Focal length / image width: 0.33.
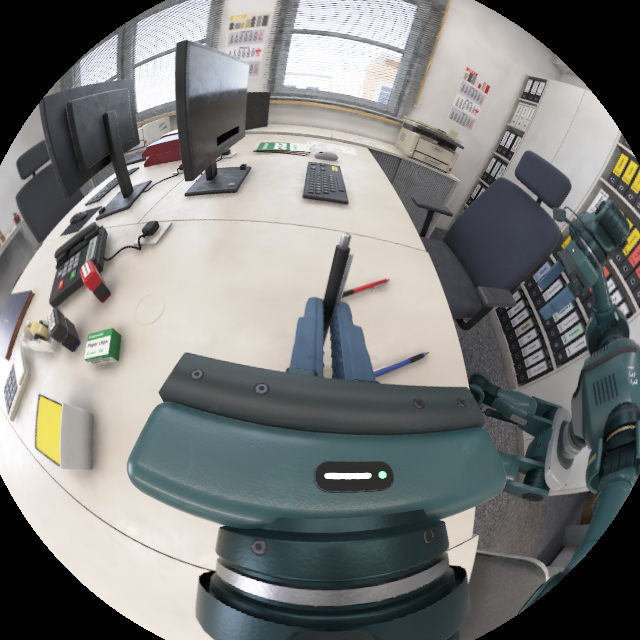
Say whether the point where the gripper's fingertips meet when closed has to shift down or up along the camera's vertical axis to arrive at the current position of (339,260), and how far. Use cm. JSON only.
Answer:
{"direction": "up", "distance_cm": 2.9}

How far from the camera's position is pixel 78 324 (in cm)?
24.3

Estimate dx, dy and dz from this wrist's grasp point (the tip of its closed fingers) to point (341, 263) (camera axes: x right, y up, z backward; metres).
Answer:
(0.008, 0.027, 0.030)

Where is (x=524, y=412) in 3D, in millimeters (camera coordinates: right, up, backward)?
(740, -335, -467)

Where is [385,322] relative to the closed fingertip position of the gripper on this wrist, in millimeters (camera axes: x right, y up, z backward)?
(110, -10, -211)

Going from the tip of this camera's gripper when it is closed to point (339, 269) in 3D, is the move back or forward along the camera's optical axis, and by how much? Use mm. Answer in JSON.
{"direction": "back", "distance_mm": 28}

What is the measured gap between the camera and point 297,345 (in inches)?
3.85

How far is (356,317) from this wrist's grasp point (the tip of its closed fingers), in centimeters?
21.4

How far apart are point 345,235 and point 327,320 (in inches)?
2.37

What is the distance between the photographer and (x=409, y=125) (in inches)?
41.84

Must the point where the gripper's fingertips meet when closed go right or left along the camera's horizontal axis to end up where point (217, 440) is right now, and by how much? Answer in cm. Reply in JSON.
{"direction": "left", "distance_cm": 2.8}

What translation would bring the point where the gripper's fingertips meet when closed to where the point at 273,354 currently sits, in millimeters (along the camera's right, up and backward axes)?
(-72, -56, -149)

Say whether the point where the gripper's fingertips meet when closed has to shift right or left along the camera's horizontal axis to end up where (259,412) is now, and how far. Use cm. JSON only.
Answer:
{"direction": "left", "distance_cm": 2.0}

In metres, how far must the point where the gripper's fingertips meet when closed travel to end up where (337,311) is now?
0.02

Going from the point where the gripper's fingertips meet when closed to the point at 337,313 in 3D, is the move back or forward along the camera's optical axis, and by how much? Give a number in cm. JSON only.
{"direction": "back", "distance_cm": 2.0}

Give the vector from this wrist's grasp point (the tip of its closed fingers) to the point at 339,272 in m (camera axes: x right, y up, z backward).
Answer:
(0.007, 0.023, 0.027)

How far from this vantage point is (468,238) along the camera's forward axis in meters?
0.81

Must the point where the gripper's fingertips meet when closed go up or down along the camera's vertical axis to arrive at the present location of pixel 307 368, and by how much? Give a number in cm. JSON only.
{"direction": "down", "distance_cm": 2.6}
